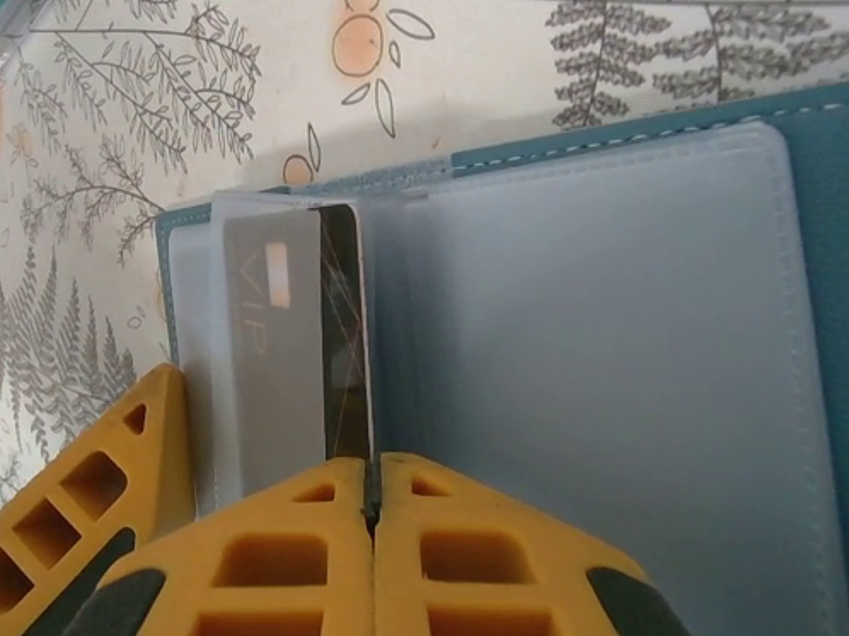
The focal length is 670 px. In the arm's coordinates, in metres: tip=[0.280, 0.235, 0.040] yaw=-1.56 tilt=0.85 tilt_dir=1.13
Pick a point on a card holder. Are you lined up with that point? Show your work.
Card holder: pixel (848, 232)
Spot straight below the gripper: (459, 451)
Error right in the picture ≈ 0.048 m
Error up in the picture ≈ 0.037 m
Picture right, in the arm's axes = (cos(yaw), sin(yaw)) = (cos(-1.56), sin(-1.56)) = (0.011, -1.000)
Picture up, in the arm's axes = (-sin(yaw), cos(yaw)) = (1.000, 0.011)
Move = error right × picture right + error up × picture up = 0.048 × (0.011, -1.000) + 0.037 × (1.000, 0.011) = (0.038, -0.048) m
New position = tip + move = (0.280, 0.235) + (0.038, -0.048) = (0.318, 0.187) m
Length of the move = √(0.038² + (-0.048)²) = 0.061 m
Lined up (within 0.02 m)? 0.061 ≥ 0.02, so no
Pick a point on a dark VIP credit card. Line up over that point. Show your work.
Dark VIP credit card: pixel (343, 335)
Spot straight below the gripper: (459, 451)
Error right in the picture ≈ -0.013 m
Error up in the picture ≈ 0.019 m
Picture right, in the arm's axes = (cos(yaw), sin(yaw)) = (cos(-1.56), sin(-1.56)) = (0.011, -1.000)
Picture up, in the arm's axes = (-sin(yaw), cos(yaw)) = (1.000, 0.011)
Move = error right × picture right + error up × picture up = -0.013 × (0.011, -1.000) + 0.019 × (1.000, 0.011) = (0.019, 0.013) m
New position = tip + move = (0.280, 0.235) + (0.019, 0.013) = (0.299, 0.248) m
Length of the move = √(0.019² + 0.013²) = 0.023 m
Lined up already (within 0.02 m)? 0.023 ≥ 0.02, so no
